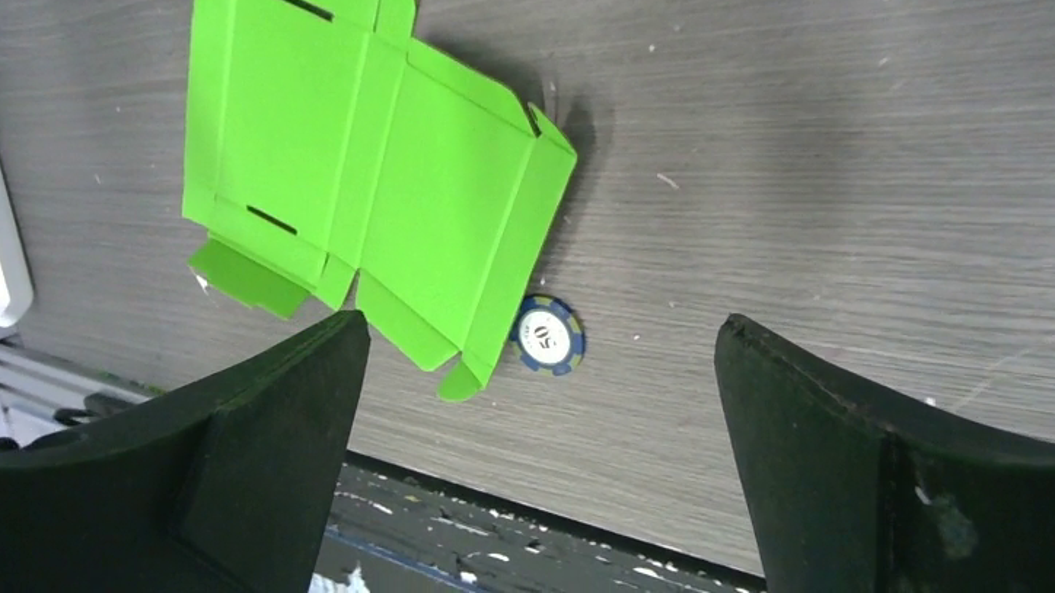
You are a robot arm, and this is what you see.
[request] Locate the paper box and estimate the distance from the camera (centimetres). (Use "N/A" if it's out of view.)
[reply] x=362, y=156, 31.8 centimeters
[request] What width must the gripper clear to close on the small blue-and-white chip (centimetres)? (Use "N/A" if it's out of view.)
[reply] 3.7
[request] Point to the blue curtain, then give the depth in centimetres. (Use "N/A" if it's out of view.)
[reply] N/A
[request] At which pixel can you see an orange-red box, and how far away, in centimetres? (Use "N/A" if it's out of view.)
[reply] N/A
